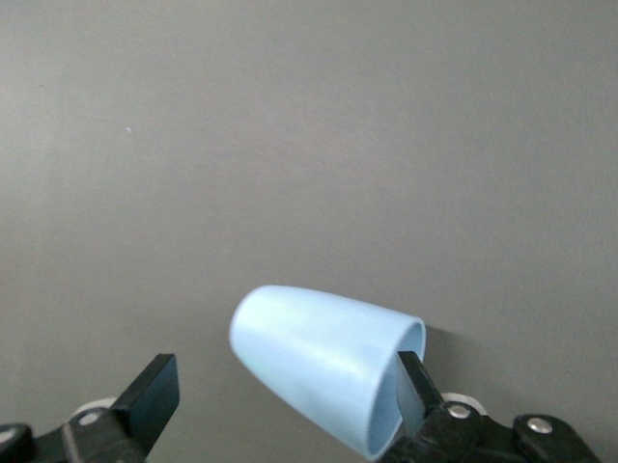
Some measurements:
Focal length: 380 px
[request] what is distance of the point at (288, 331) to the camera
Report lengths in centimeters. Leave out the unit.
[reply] 20.2
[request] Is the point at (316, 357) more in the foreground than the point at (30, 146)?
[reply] Yes
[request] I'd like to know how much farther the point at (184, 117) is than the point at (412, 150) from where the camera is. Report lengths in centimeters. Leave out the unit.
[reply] 9.9
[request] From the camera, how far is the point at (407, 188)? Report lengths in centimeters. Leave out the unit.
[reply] 25.0
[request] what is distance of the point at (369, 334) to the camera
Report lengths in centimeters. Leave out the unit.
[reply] 18.5
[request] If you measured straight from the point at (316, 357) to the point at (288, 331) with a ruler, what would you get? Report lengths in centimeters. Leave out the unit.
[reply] 2.3
